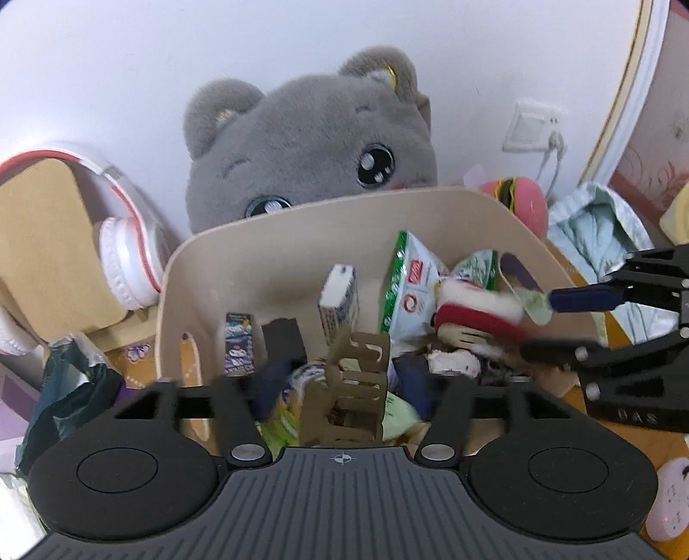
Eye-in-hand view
little purple box pixel: (239, 345)
brown cardboard cutout (x, y): (353, 388)
the spot at pixel (263, 80) z-depth: 23 cm
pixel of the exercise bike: no exercise bike visible
the spot at pixel (375, 189) observed depth: 28 cm
the toy at (474, 309)/the spot at pixel (233, 440) closer to camera: the spot at pixel (233, 440)
